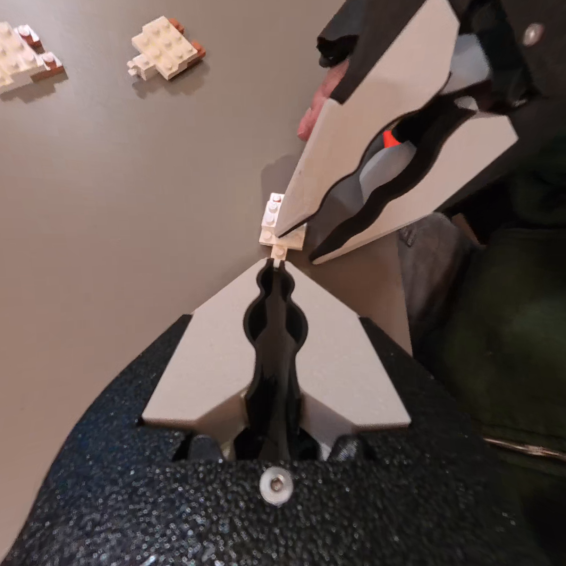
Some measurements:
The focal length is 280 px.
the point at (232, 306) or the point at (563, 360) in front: The point at (232, 306)
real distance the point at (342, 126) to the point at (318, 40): 49 millimetres
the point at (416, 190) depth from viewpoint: 132 millimetres
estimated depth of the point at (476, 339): 234 millimetres
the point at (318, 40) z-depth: 128 millimetres
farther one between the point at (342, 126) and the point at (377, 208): The point at (377, 208)
